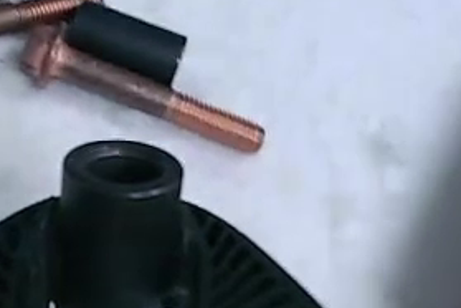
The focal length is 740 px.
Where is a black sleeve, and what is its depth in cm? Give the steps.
Location: (114, 288)
Edge pixels: (57, 259), (181, 266)
Apparent size = sqrt((181 - 57)**2 + (266 - 259)**2) = 124 px
Actual size ~ 2.0 cm
Depth = focal length * actual size / apparent size = 740 * 2.0 / 124 = 11.9 cm
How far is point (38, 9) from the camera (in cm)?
22.1
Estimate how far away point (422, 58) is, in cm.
25.7
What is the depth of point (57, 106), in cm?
21.3
